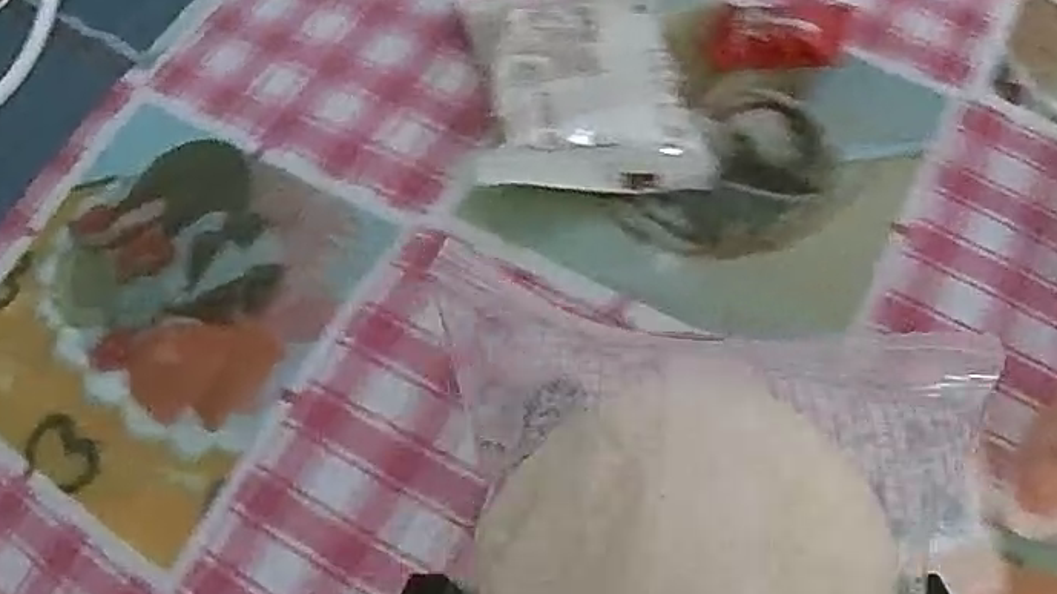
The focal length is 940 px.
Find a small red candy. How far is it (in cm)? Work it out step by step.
Pixel: (750, 37)
Opposite edges: (704, 41), (846, 32)
Apparent size = √((846 - 704)² + (41 - 32)²) = 142 px
Actual size ≈ 4.4 cm
Distance from the camera = focal length · actual size / apparent size = 940 · 4.4 / 142 = 29.1 cm
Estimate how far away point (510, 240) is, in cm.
25.8
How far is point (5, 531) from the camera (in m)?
0.212
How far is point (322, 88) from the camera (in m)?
0.279
